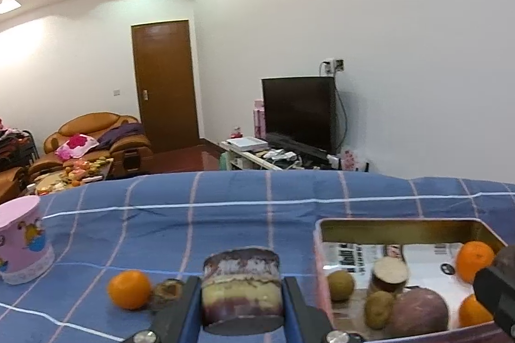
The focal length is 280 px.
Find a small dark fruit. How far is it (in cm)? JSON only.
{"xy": [168, 291], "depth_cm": 22.3}
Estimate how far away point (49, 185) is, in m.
1.657
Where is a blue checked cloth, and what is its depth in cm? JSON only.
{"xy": [64, 342], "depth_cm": 18.7}
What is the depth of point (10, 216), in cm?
24.6
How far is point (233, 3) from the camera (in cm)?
235.4
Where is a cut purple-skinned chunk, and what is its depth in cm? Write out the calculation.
Location: (241, 291)
Opposite edges: (202, 293), (281, 289)
Apparent span = √((281 − 202)² + (293 − 289)²) = 79 px
True span ≈ 3.0 cm
Depth = focal length × true span / apparent span = 280 × 3.0 / 79 = 10.6 cm
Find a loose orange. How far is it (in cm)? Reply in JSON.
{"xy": [129, 289], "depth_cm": 22.1}
